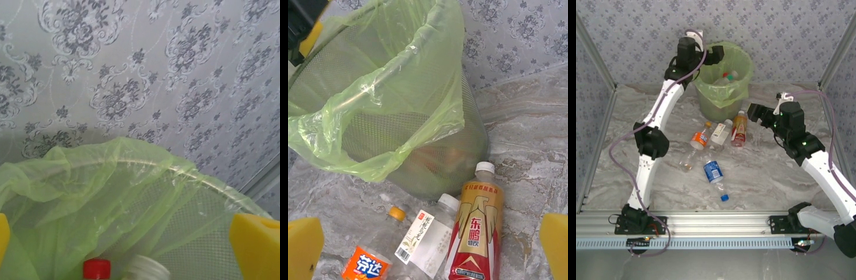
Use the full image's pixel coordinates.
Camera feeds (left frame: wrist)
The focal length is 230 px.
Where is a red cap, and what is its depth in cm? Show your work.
Position in the image: (97, 268)
Opposite edges: (83, 268), (110, 268)
Size in the image = 110 − 83 = 27 px
True size ≈ 3.1 cm
Distance = focal length × true size ÷ size in the image = 230 × 3.1 ÷ 27 = 26.4 cm
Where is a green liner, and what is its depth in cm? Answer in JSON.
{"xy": [101, 175], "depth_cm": 16.9}
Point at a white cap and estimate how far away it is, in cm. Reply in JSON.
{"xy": [147, 270], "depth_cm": 25.3}
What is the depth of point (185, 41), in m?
0.22
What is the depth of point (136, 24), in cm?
18.5
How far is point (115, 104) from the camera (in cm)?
23.6
